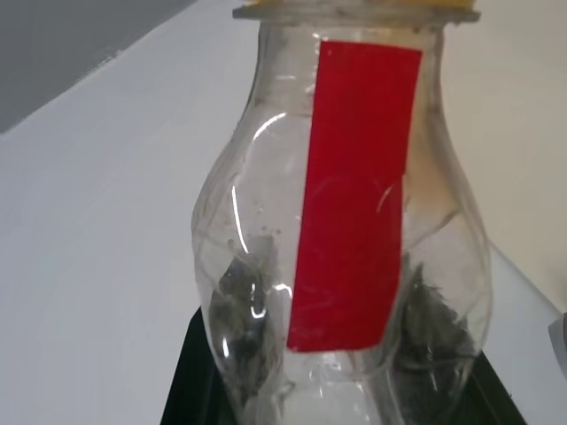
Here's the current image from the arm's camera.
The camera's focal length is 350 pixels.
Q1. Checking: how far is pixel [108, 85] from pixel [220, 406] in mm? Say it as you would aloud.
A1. five hundred thirty-five millimetres

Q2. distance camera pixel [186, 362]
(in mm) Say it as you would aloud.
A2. sixty-six millimetres

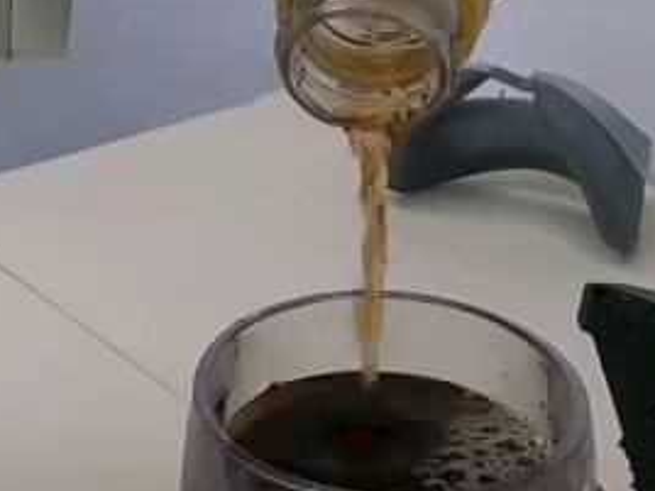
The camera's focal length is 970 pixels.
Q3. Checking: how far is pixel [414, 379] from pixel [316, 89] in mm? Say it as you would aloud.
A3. fifty-nine millimetres

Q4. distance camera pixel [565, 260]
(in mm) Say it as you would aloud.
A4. five hundred eighty millimetres

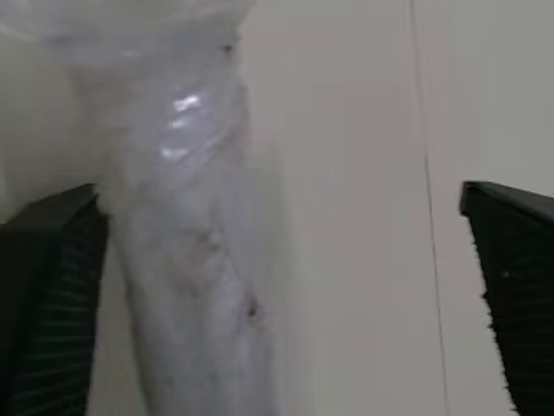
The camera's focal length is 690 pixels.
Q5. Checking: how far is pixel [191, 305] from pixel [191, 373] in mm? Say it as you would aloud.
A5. nine millimetres

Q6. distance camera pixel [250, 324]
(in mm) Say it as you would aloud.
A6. ninety-five millimetres

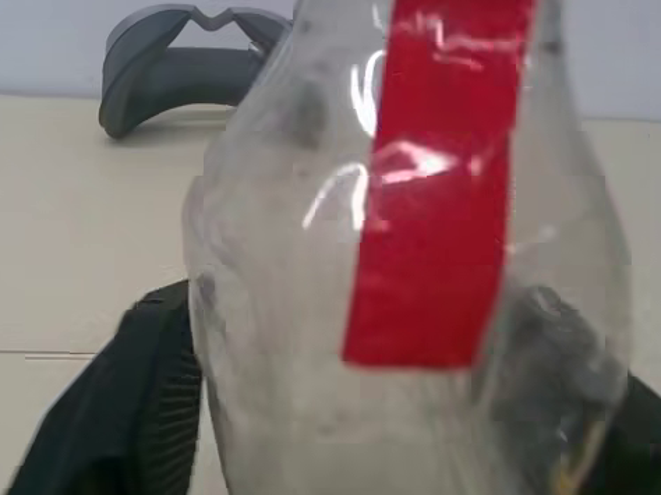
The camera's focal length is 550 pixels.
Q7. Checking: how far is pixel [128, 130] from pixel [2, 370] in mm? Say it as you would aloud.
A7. two hundred sixty-two millimetres

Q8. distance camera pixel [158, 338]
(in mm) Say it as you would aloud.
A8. seventy-three millimetres

